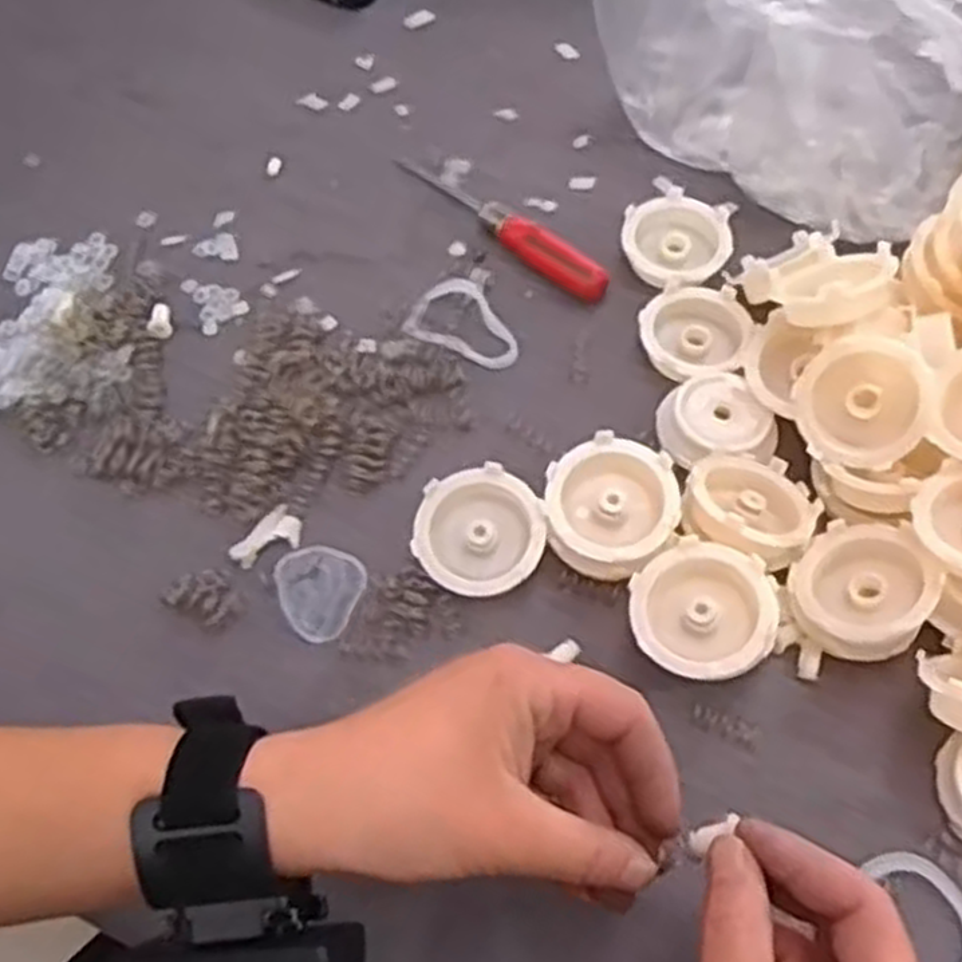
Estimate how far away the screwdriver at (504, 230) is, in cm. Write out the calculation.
Edge pixels: (409, 161), (604, 298)
True span parallel to the image plane ~ 12.2 cm
Apparent span = sqrt((604 - 409)**2 + (298 - 161)**2) = 238 px
Focal length ~ 1040 px
Distance from the camera = focal length * true span / apparent span = 1040 * 12.2 / 238 = 53.3 cm
